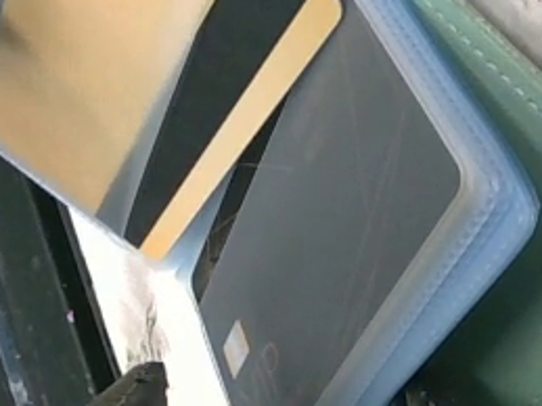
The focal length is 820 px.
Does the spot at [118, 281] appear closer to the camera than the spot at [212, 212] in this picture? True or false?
False.
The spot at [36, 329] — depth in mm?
Approximately 299mm.
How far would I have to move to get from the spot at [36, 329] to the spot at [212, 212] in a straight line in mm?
Estimated: 146mm.
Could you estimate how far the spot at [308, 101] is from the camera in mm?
About 145mm from the camera.
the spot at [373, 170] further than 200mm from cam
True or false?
False.
